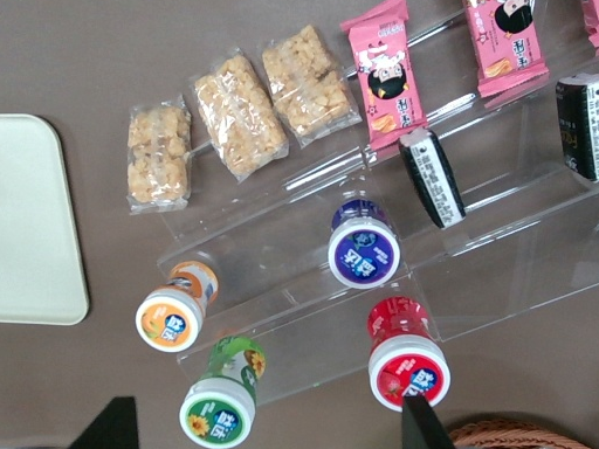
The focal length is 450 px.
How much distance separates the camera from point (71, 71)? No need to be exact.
Close to 495 mm.

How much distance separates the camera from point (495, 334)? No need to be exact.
Close to 538 mm.

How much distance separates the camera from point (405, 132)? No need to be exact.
Close to 424 mm.

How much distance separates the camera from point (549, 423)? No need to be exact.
Close to 567 mm.

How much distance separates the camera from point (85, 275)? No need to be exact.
Close to 567 mm.

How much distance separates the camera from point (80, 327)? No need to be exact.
Close to 592 mm.

